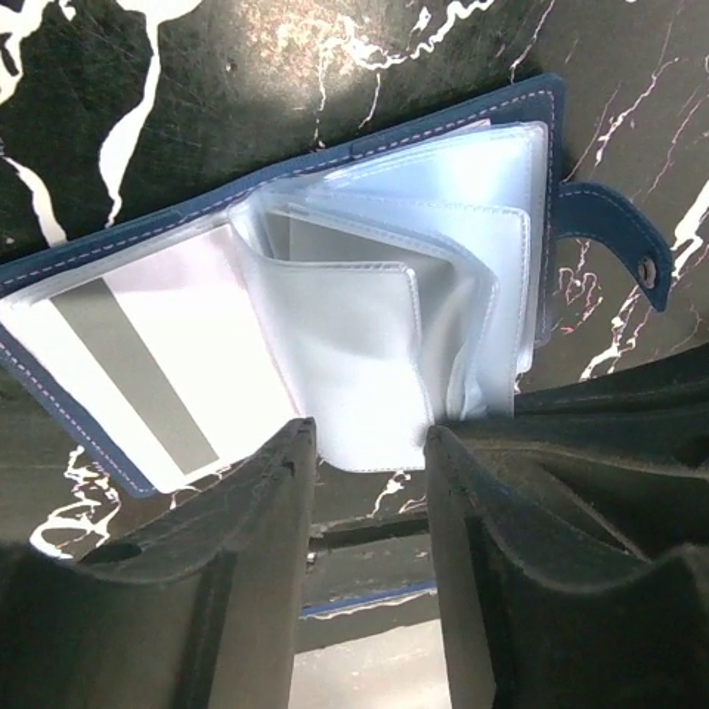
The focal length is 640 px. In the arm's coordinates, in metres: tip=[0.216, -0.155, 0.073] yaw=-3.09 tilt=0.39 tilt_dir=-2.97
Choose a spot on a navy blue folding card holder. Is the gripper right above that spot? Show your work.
Navy blue folding card holder: at (590, 213)
Where the gripper would land: (346, 394)
Gap right in the picture ≈ 0.091 m
Gap up in the picture ≈ 0.009 m
Picture right, in the arm's axes = (cos(yaw), sin(yaw)) = (cos(-3.09), sin(-3.09)) = (-0.999, -0.052)
Picture up, in the arm's axes = (-sin(yaw), cos(yaw)) = (0.052, -0.999)
Move = gap right * picture right + gap up * picture up = 0.091 * (-0.999, -0.052) + 0.009 * (0.052, -0.999) = (-0.090, -0.014) m
New position = tip + move = (0.216, -0.155) + (-0.090, -0.014) = (0.126, -0.169) m
Distance to move = sqrt((-0.090)^2 + (-0.014)^2) = 0.091 m
Lined up (within 0.02 m)? 0.091 >= 0.02, so no
